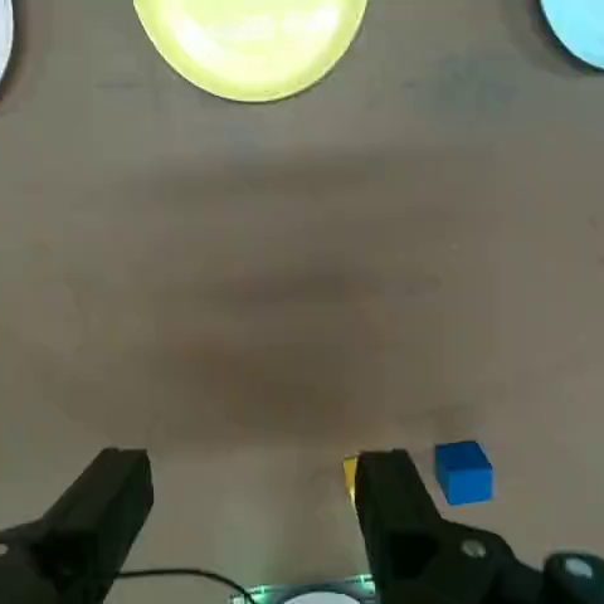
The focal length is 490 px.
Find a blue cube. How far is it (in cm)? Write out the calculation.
Pixel: (464, 475)
Edges: (460, 442), (468, 503)
Apparent size = √((468 - 460)² + (503 - 442)²) = 62 px
Physical size ≈ 6.7 cm
Distance from the camera = focal length × physical size / apparent size = 490 × 6.7 / 62 = 53.0 cm
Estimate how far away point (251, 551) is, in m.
0.62
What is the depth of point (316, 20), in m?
0.39
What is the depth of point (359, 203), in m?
0.46
